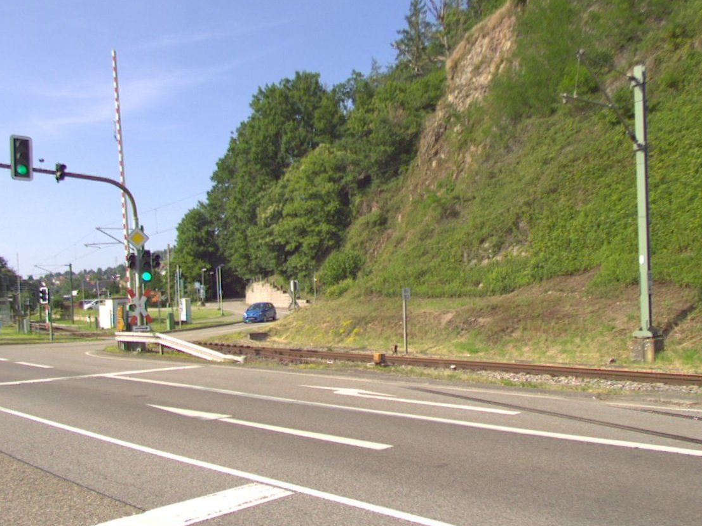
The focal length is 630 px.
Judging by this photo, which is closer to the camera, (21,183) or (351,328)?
(21,183)

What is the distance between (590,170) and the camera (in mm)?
27398

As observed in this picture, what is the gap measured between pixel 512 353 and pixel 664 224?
6.89m

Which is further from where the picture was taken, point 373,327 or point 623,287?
point 373,327

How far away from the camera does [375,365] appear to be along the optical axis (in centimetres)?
2107

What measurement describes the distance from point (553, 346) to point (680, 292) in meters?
3.99

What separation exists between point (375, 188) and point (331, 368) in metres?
50.7

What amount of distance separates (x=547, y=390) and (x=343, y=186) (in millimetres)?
56277

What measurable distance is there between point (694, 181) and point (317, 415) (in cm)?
1858

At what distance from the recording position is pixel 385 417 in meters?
9.91

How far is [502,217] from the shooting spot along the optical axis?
96.7ft

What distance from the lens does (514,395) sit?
38.8 feet

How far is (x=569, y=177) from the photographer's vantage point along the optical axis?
92.3 feet

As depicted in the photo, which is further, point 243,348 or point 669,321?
point 243,348

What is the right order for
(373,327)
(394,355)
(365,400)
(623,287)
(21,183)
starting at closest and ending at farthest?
(365,400) < (21,183) < (623,287) < (394,355) < (373,327)

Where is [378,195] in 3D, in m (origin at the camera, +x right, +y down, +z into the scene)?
(2.92, -6.96, 68.80)

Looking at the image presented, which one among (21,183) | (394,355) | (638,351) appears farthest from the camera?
(394,355)

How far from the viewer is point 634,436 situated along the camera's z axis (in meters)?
8.10

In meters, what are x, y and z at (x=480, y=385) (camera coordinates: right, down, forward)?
(2.77, 2.57, 13.63)

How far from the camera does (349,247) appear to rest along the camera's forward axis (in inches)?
2675

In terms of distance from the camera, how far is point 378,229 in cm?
6515

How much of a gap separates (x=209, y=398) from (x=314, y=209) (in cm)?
5811

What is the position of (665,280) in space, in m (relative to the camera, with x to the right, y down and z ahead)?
(9.73, 0.57, 20.25)
